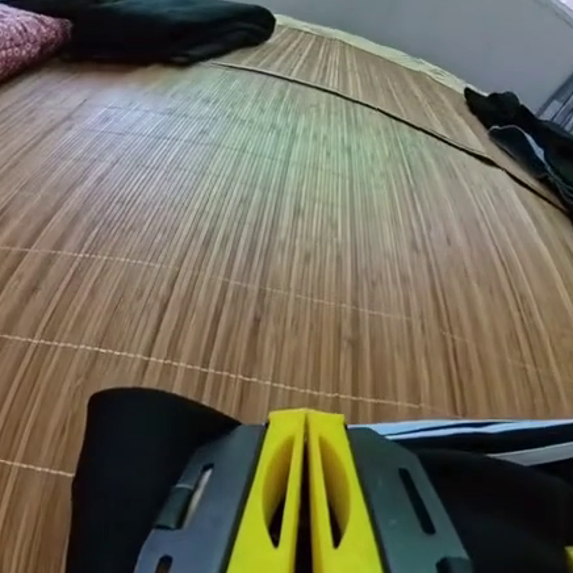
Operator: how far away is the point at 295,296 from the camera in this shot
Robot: 10.5 inches.
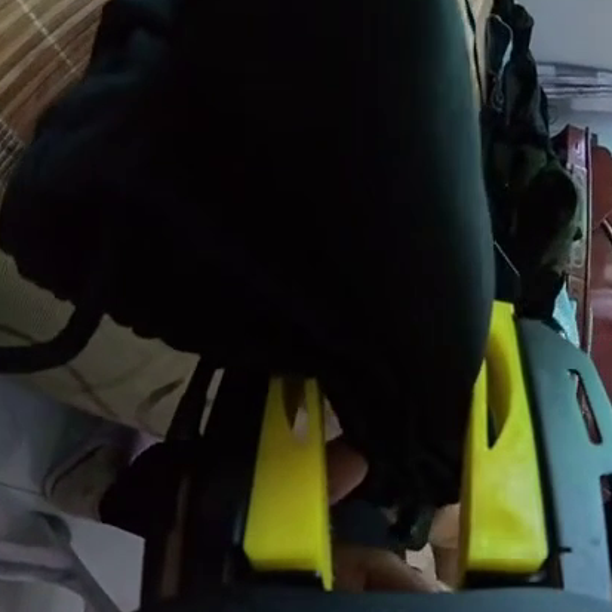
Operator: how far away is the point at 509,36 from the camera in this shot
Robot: 32.8 inches.
